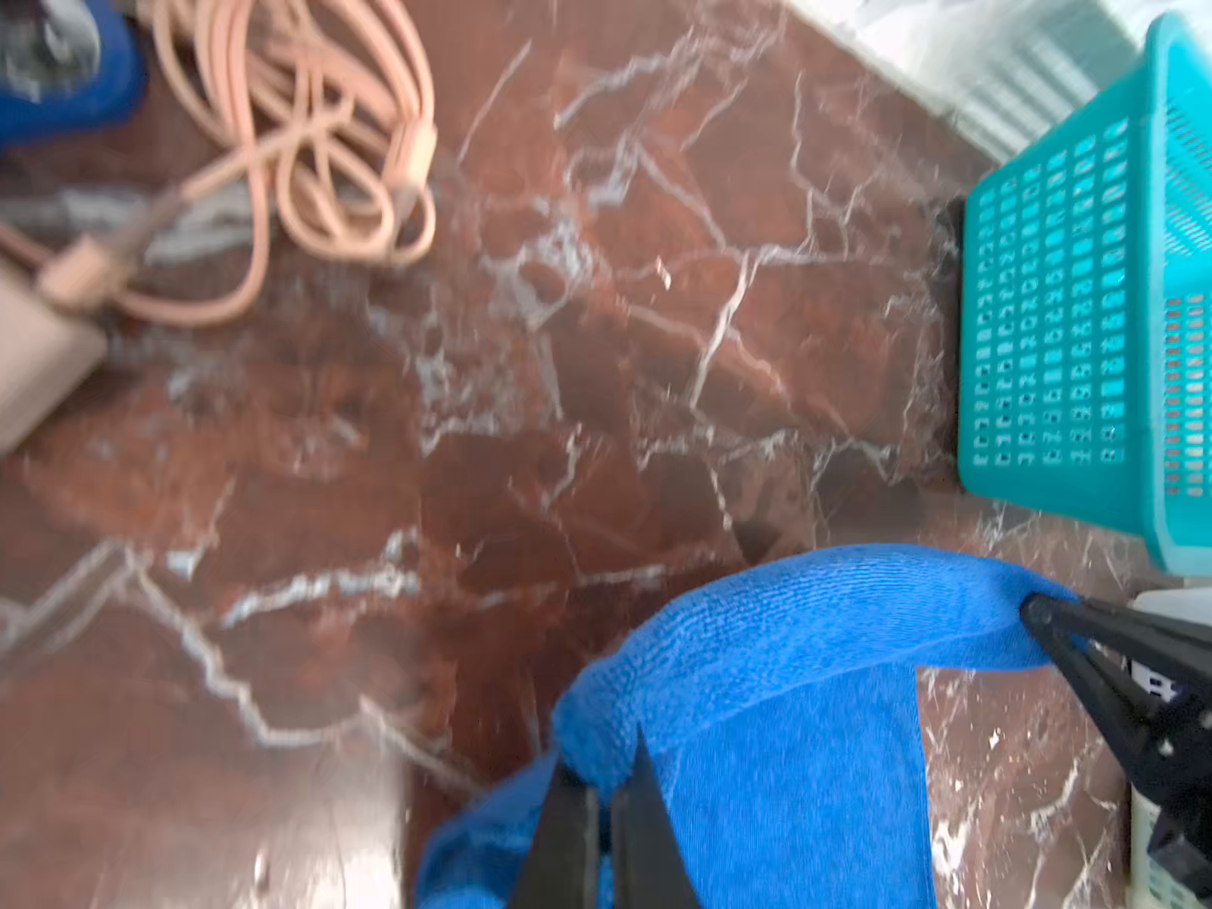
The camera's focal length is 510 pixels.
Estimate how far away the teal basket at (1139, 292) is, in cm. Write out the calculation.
Actual size ≈ 21.6 cm
Opposite edges: (1137, 67), (1137, 534)
Apparent size = 534 − 67 = 467 px
Distance = focal length × actual size ÷ apparent size = 510 × 21.6 ÷ 467 = 23.6 cm
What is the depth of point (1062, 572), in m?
0.417
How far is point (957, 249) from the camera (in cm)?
34.9
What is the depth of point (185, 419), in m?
0.148
